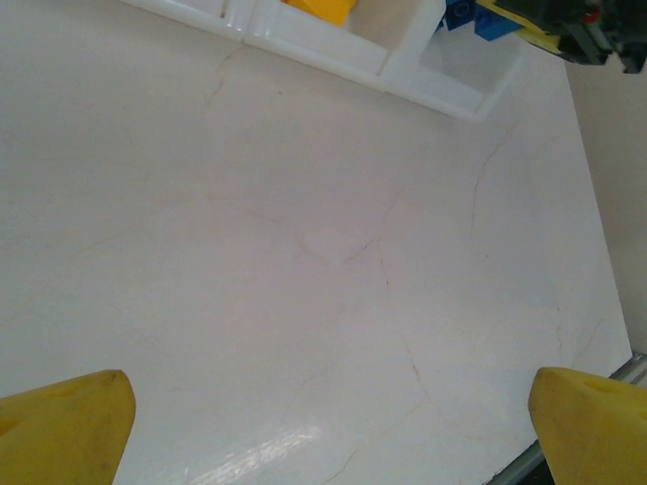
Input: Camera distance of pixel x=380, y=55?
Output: Looks like 11.3 in.
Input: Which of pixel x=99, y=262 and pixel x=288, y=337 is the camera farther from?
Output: It's pixel x=288, y=337.
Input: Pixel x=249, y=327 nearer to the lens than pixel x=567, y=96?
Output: yes
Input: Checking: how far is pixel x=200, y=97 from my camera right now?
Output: Pixel x=200, y=97 sits about 9.8 in away.
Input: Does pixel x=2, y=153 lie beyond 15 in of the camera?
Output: no
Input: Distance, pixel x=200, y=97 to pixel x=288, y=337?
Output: Roughly 6.4 in in a straight line.
